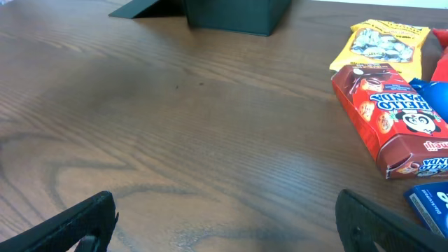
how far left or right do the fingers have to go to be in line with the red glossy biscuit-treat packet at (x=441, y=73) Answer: right by 28.0 cm
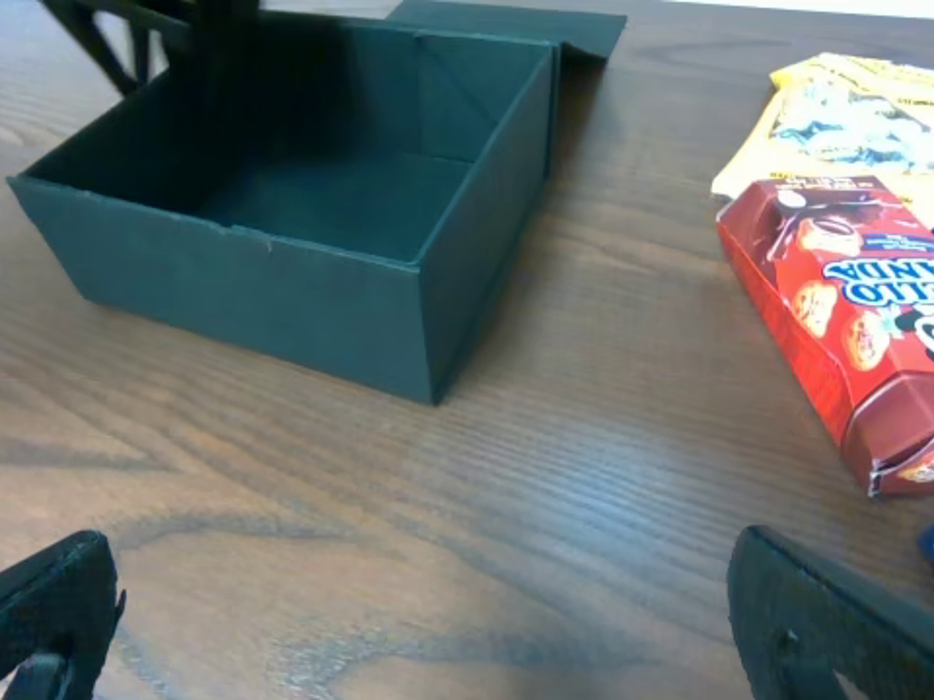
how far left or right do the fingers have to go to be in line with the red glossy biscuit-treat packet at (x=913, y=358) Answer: right by 16.6 cm
